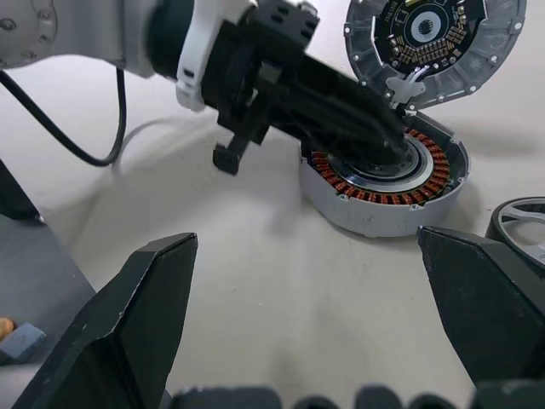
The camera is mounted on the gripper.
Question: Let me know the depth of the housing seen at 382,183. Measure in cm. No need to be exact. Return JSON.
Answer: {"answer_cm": 18}

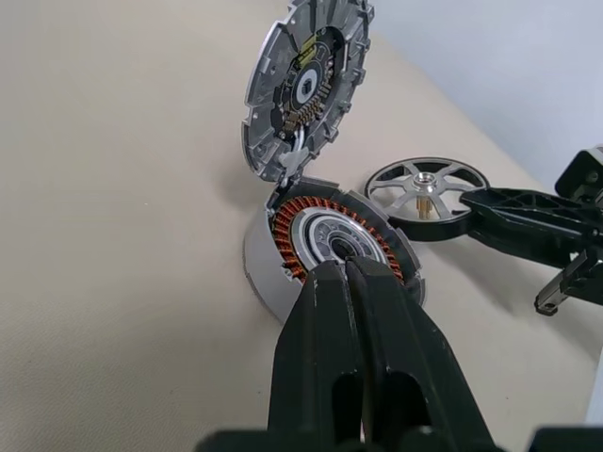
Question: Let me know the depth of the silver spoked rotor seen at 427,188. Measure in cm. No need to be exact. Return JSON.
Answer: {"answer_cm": 25}

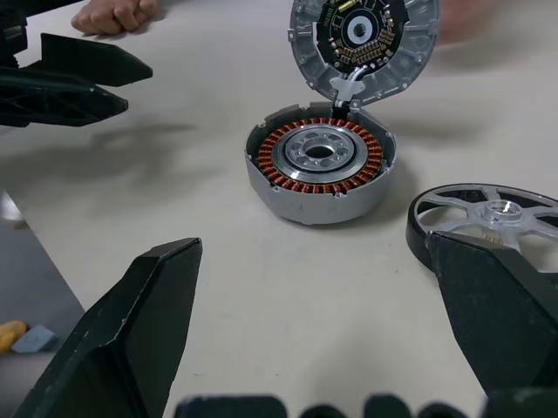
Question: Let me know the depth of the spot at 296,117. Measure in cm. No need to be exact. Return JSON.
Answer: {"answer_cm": 24}

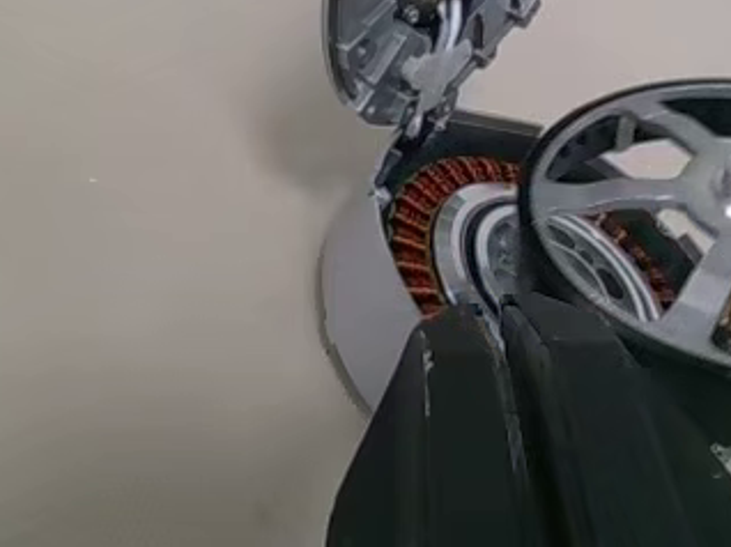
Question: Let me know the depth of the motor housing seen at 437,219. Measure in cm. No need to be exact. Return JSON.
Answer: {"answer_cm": 18}

